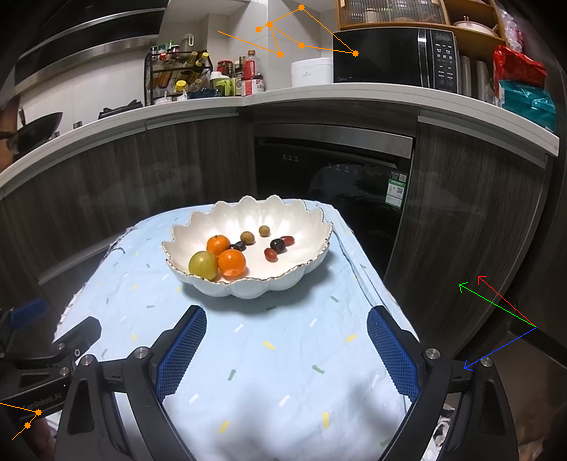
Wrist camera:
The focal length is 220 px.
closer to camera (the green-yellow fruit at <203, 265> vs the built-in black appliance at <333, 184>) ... The green-yellow fruit.
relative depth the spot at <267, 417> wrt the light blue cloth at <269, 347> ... -0.08 metres.
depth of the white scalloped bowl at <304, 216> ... 0.43 metres.
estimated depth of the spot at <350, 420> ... 0.15 metres.
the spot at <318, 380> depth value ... 0.20 metres.
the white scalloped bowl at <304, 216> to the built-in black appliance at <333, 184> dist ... 0.24 metres.
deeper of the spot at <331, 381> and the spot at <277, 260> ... The spot at <277, 260>.
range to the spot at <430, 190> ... 0.40 metres.
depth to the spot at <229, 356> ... 0.23 metres.
